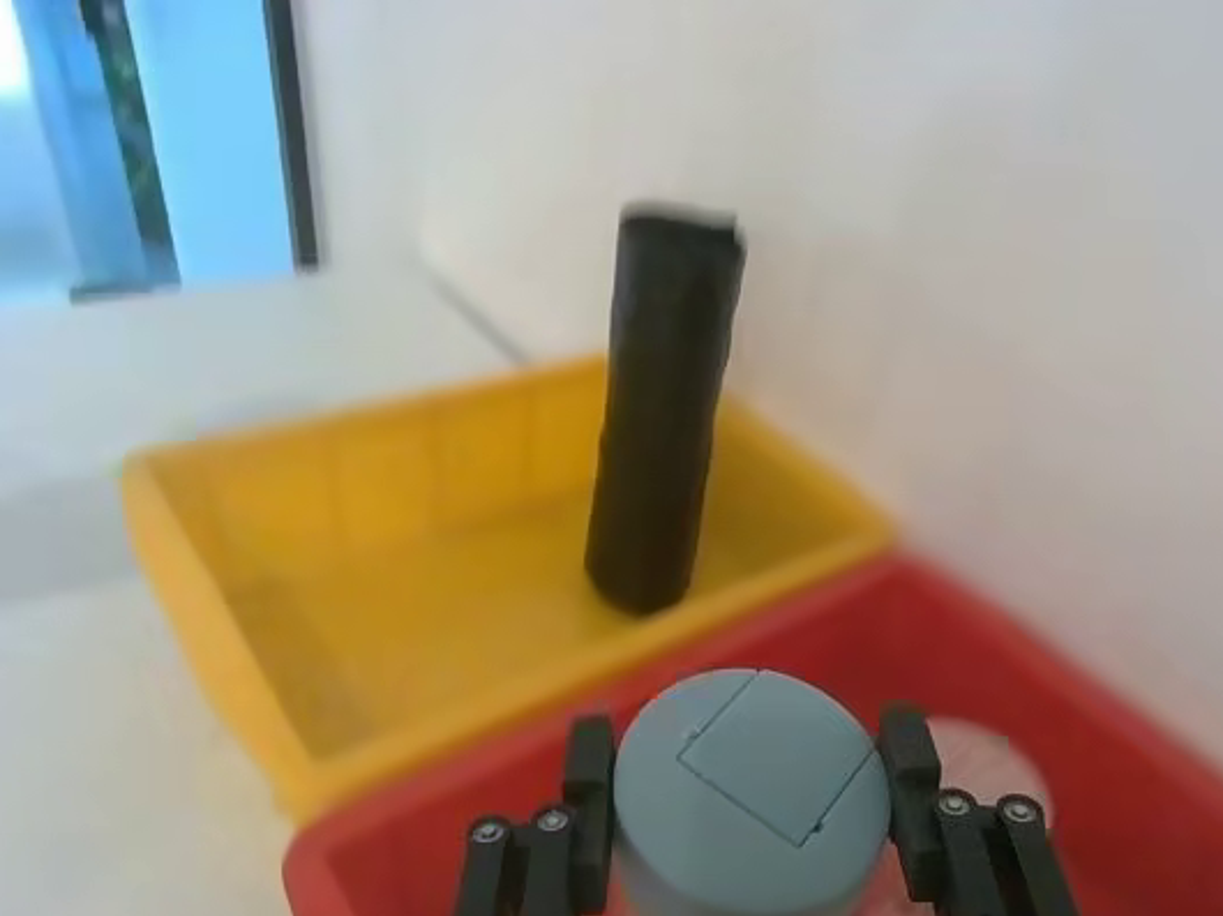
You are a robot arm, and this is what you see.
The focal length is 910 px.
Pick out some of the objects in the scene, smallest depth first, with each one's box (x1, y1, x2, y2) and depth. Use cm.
black cylinder: [586, 208, 745, 614], 29.8 cm
yellow plastic bin: [122, 358, 888, 821], 37.8 cm

